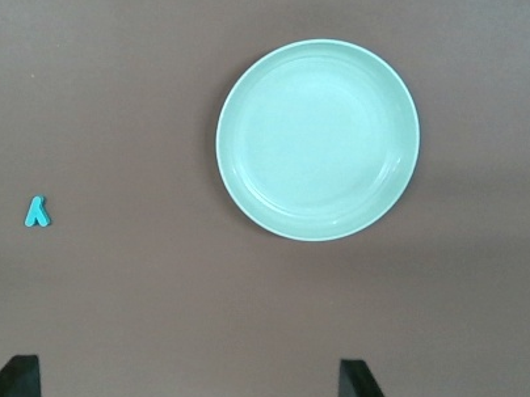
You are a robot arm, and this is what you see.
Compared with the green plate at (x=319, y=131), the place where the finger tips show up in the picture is lower.
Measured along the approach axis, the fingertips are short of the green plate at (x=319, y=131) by 36.1 centimeters.
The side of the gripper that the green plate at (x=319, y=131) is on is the right.
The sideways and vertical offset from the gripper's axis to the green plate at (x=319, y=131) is 10.7 centimeters to the right and 7.3 centimeters up.
